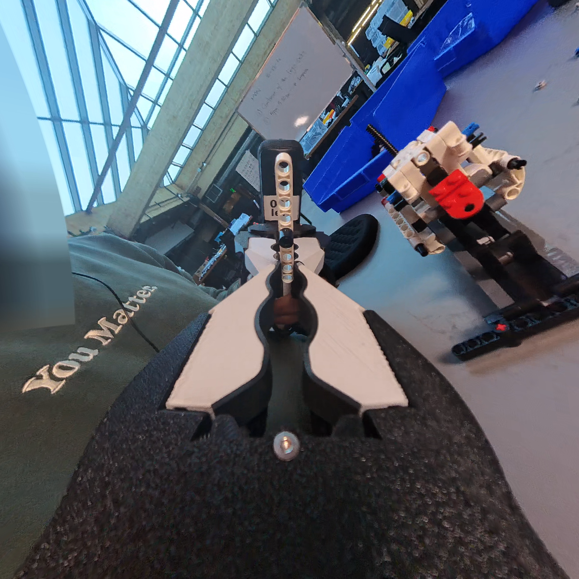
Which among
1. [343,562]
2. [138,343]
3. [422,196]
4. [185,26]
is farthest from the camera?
[185,26]

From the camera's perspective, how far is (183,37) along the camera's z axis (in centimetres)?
486.2

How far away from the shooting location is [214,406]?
63 millimetres

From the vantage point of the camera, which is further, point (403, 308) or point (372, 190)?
point (372, 190)

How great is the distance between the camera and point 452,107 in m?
0.418

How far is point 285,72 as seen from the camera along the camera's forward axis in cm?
205.7

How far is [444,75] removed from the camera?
54.5 cm

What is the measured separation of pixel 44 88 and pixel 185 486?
6.819 meters

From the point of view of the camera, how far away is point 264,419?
0.201 m

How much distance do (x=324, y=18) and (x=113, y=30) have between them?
404.0cm

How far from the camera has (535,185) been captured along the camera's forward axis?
186 mm

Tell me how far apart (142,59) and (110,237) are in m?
6.992

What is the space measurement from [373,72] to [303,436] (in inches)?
108.34

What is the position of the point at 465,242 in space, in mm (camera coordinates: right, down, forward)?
(127, -34, 176)

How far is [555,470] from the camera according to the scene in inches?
3.76

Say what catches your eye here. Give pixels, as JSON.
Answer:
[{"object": "glass roof", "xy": [94, 78]}]

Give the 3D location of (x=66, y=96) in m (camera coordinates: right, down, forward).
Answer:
(-4.131, -3.577, 4.506)

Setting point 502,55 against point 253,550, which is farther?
point 502,55
